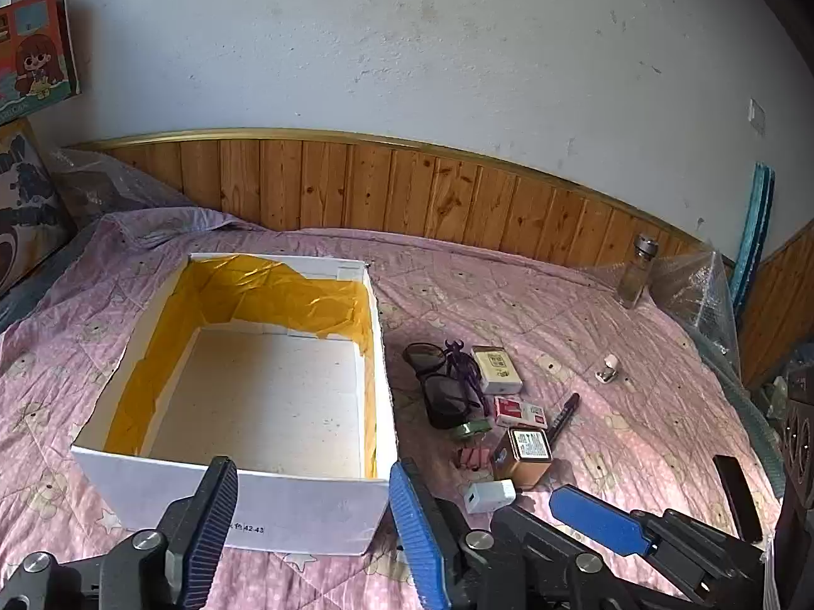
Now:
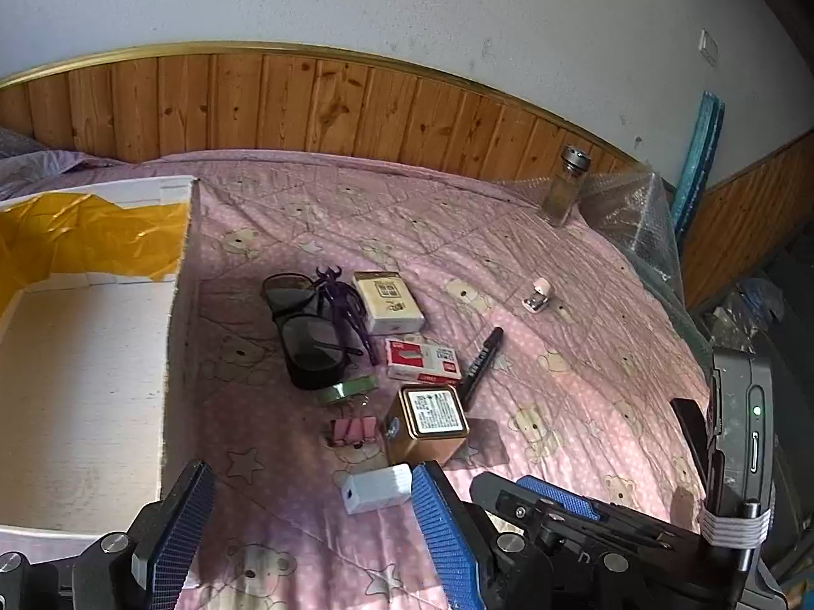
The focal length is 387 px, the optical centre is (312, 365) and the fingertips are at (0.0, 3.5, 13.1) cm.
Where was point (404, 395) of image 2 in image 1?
[511, 433]
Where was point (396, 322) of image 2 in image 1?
[502, 385]
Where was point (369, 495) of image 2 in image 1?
[486, 497]
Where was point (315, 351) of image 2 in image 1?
[446, 402]
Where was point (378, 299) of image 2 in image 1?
[490, 367]
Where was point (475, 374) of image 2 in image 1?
[557, 426]
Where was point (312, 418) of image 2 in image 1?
[444, 448]
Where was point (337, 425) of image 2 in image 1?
[463, 453]
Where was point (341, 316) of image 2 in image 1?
[464, 378]
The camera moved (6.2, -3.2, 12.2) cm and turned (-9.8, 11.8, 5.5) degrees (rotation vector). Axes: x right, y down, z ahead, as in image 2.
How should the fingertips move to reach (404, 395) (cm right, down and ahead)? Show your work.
Match in image 1: (511, 433)
Lens distortion: too large to triangulate
Depth by eye ≈ 26.8 cm
Right of the camera = (x - centre x) · depth / focal length = (404 - 312) · 26.8 / 387 = 6.4 cm
Down from the camera = (y - centre y) · depth / focal length = (395 - 365) · 26.8 / 387 = 2.1 cm
Offset = (right, down, depth) - fingertips = (6.4, 2.1, 26.8) - (0.0, 3.5, 13.1) = (6.4, -1.4, 13.7) cm
Would closing now pinch that exact spot? no
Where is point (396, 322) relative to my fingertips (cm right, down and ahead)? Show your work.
Match in image 1: (502, 385)
Lens distortion: too large to triangulate
Depth by eye ≈ 36.2 cm
Right of the camera ≈ 8.0 cm
Down from the camera ≈ -4.1 cm
Offset = (right, down, depth) - fingertips = (8.0, -4.1, 36.2) - (0.0, 3.5, 13.1) = (8.0, -7.6, 23.1) cm
Would closing now pinch that exact spot? no
